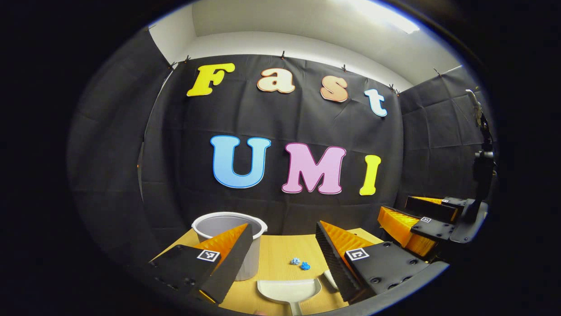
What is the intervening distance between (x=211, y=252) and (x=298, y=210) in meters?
0.634

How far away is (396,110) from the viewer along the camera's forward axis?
65.2 cm

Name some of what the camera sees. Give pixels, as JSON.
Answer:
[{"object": "wooden desktop", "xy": [278, 250]}, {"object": "garbage bin", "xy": [228, 225]}, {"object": "trash", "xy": [305, 266]}]

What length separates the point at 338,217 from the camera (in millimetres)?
654

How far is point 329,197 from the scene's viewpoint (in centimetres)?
65.3

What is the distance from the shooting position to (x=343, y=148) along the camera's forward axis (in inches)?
25.89

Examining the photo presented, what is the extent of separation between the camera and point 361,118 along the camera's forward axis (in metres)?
0.665

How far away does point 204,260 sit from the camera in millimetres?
53

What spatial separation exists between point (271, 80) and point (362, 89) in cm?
53.2

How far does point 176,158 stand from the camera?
603 millimetres

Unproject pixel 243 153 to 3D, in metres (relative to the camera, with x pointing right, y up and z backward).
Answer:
(-0.166, 0.022, -0.627)

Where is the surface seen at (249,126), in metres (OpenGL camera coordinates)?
(-0.139, 0.159, -0.627)

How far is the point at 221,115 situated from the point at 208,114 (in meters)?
0.073

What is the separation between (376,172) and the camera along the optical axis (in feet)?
2.204

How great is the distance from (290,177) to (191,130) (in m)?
0.547
